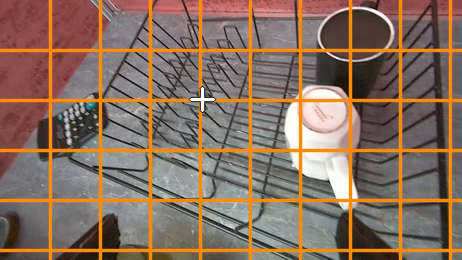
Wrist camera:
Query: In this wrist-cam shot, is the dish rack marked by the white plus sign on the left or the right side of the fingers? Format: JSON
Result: {"value": "left"}
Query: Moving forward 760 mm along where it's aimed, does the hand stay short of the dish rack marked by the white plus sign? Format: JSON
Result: {"value": false}
